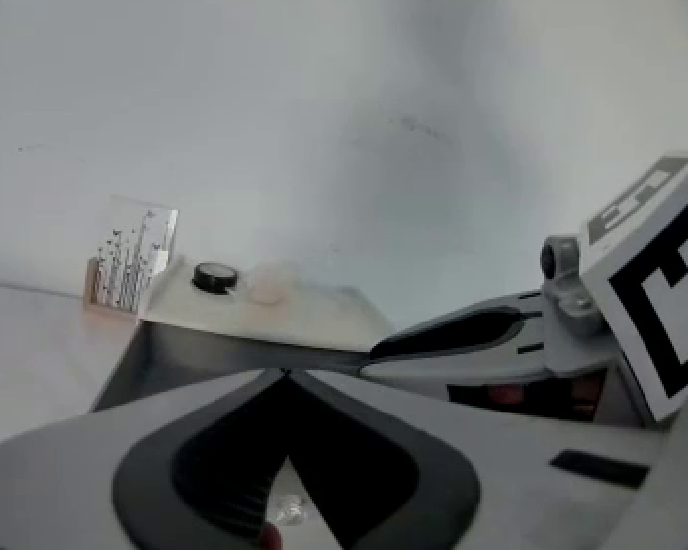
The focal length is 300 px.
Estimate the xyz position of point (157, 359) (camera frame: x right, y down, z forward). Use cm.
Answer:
(-16.2, 8.1, 23.3)

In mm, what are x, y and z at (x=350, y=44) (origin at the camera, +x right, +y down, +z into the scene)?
(20, -287, 312)

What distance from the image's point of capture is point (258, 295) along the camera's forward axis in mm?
289

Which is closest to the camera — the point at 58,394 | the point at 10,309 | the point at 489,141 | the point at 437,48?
the point at 58,394

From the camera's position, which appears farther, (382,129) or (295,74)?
(382,129)

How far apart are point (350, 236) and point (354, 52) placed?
23.9cm

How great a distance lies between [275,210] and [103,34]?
0.319m

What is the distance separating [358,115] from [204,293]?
281 mm

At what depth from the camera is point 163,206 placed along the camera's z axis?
1.004ft

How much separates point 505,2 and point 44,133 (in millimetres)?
716

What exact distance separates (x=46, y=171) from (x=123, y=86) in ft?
0.493

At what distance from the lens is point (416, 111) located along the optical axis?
365 millimetres

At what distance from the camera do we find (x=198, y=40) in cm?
25.7

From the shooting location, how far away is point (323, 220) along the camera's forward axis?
0.372 metres

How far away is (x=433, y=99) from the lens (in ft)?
1.205

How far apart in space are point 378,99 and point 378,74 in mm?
35

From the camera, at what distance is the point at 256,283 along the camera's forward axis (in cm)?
28.6

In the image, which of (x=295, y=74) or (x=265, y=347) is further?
(x=295, y=74)

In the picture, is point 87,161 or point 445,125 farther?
point 445,125

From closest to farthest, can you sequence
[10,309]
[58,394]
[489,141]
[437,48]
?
1. [58,394]
2. [10,309]
3. [437,48]
4. [489,141]

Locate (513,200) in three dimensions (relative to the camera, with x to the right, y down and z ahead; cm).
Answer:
(27.6, -11.1, 45.6)

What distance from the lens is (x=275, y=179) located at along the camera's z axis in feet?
1.110

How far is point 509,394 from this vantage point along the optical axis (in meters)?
0.126
